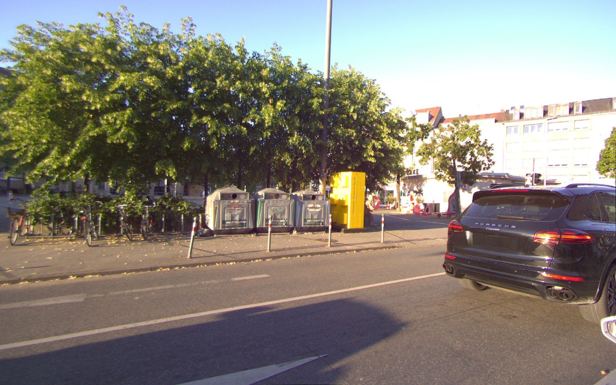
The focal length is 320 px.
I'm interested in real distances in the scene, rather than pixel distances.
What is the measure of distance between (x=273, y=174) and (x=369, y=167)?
474 cm

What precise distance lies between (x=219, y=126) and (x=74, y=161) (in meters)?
4.52

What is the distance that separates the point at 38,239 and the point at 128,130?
3819 mm

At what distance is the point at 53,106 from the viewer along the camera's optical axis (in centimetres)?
1019

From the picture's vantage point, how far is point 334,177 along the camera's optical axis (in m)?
13.7

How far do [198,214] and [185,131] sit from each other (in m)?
2.88

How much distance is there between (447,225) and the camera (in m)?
4.54

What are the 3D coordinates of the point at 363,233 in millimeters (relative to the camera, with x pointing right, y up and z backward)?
(2028, -1420, -11998)

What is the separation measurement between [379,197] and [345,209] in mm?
37590

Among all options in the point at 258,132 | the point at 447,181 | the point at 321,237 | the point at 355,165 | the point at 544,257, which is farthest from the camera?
the point at 447,181

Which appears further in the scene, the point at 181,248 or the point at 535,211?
the point at 181,248

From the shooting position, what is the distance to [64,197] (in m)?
10.2

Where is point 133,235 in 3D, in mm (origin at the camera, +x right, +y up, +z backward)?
(-5527, -1225, -9861)

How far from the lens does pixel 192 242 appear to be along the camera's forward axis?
30.2 ft

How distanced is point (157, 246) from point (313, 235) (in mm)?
5008

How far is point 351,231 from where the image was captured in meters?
12.6

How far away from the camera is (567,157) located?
187 feet

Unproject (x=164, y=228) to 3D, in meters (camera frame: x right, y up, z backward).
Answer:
(-5.11, -1.13, -11.03)

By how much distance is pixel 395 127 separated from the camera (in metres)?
14.7

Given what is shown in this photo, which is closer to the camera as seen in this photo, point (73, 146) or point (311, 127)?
point (73, 146)

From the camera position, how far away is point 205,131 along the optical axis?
11.2 meters

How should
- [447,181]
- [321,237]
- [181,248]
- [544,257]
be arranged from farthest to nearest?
[447,181] → [321,237] → [181,248] → [544,257]

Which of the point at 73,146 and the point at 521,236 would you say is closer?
the point at 521,236
